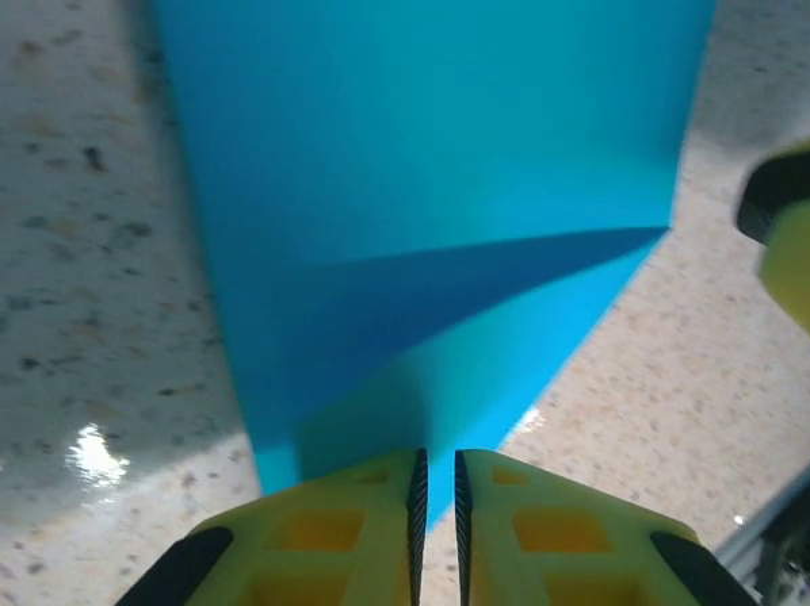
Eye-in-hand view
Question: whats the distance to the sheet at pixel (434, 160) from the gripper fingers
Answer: roughly 6 cm

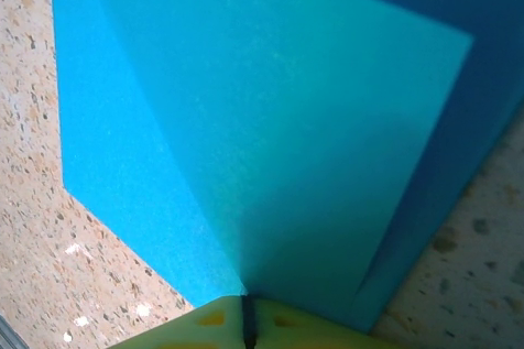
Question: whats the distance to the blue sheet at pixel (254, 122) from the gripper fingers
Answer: roughly 5 cm

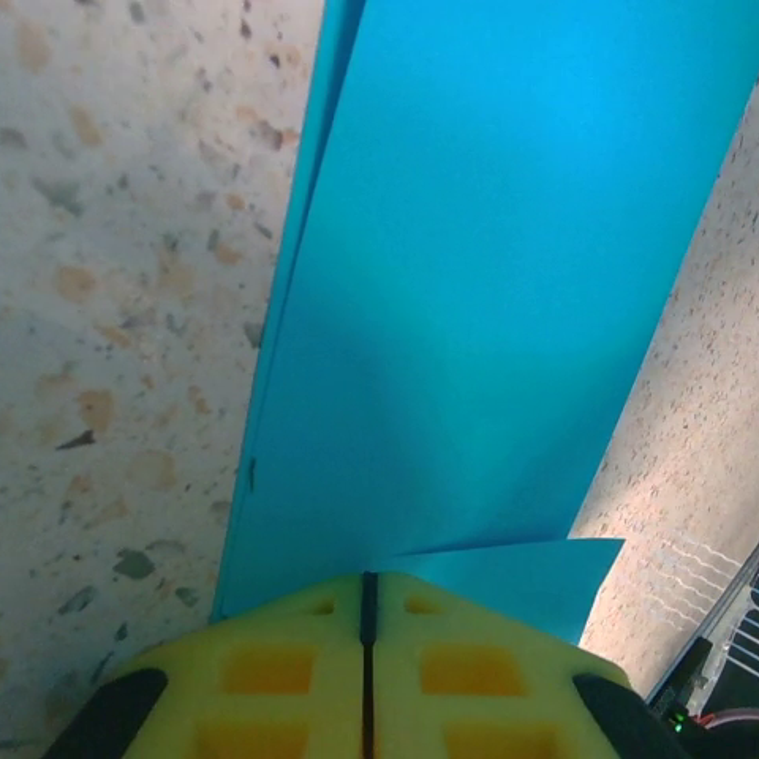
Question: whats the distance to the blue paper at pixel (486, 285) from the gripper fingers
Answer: roughly 5 cm

